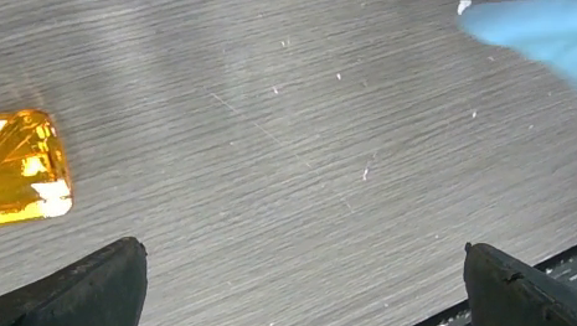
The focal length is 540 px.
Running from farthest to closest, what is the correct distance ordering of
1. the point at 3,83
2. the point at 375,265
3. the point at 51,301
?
1. the point at 375,265
2. the point at 3,83
3. the point at 51,301

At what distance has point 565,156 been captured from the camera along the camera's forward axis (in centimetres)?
35.6

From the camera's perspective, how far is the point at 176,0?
0.234 m

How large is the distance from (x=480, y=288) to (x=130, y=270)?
0.089 m

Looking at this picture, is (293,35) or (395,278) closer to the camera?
(293,35)

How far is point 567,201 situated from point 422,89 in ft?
0.525

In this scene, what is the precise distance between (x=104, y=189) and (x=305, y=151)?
99mm

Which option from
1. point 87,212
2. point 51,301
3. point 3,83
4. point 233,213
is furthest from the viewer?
point 233,213

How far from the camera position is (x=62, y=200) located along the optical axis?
0.222 meters

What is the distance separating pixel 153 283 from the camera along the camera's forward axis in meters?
0.264

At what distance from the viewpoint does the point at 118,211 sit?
0.814 feet

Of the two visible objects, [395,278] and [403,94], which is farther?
[395,278]

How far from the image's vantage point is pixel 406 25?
0.921ft

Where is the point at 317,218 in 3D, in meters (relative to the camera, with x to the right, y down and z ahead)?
(0.016, 0.031, 0.291)

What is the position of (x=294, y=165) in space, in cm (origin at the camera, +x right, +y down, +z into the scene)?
(0.4, 0.1, 27.7)

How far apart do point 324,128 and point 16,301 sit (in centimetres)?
19.7

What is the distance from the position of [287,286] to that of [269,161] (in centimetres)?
7.4

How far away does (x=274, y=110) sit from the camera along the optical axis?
265 millimetres

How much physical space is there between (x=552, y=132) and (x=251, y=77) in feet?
0.695

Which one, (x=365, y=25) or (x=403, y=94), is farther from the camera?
(x=403, y=94)

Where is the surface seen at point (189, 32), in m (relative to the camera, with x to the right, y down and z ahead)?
(-0.043, -0.057, 0.239)

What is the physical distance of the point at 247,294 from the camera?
0.287 metres

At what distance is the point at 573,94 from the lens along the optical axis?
0.343m
